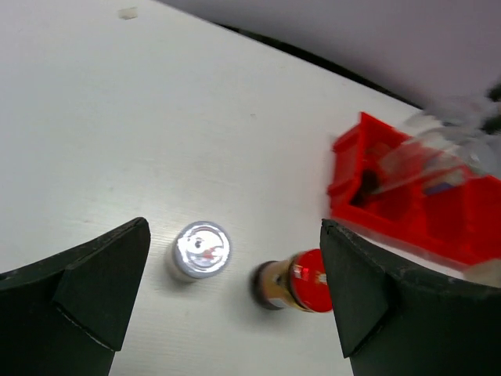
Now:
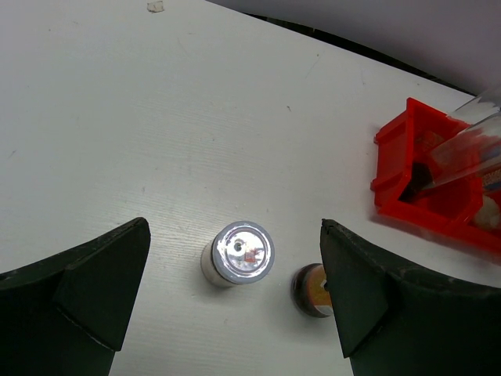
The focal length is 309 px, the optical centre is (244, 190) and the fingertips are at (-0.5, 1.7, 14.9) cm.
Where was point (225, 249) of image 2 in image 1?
[186, 246]
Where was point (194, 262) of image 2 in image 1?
[158, 258]
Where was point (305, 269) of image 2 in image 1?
[263, 265]
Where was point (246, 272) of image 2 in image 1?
[204, 268]
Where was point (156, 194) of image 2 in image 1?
[123, 194]
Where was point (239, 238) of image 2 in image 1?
[199, 236]
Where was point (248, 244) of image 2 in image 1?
[207, 242]
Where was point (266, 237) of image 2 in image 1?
[225, 236]
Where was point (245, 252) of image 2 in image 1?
[205, 250]
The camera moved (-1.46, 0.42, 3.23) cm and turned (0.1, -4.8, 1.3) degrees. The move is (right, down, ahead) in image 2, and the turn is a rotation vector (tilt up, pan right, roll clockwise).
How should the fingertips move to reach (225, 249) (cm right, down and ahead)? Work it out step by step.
Same point in image 1: (186, 246)
Lens distortion: small, but the parallax is too slight for a reliable depth
Depth ≈ 29.5 cm
Right of the camera = (x - centre x) * depth / focal length = (225 - 244) * 29.5 / 309 = -1.8 cm
Down from the camera = (y - centre y) * depth / focal length = (249 - 190) * 29.5 / 309 = 5.6 cm
From the fingertips = (right, down, depth) - fingertips = (-1.8, 5.6, 29.5) - (-0.5, 1.7, 14.9) = (-1.3, 3.9, 14.6) cm
Would closing now pinch that exact spot? no
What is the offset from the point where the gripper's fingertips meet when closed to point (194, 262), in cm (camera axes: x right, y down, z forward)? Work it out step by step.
Same point in image 1: (158, 258)
Lens distortion: small
With the camera's turn undone = (158, 258) rotated by (-0.1, 4.8, -1.3) degrees = (187, 259)
Parallax in x = 187 - 194 = -7 px, too small to triangulate
Depth ≈ 37.5 cm
Right of the camera = (x - centre x) * depth / focal length = (194 - 244) * 37.5 / 309 = -6.1 cm
Down from the camera = (y - centre y) * depth / focal length = (262 - 190) * 37.5 / 309 = 8.7 cm
From the fingertips = (right, down, depth) - fingertips = (-6.1, 8.7, 37.5) - (-0.5, 1.7, 14.9) = (-5.6, 7.0, 22.6) cm
Would closing now pinch that exact spot? no
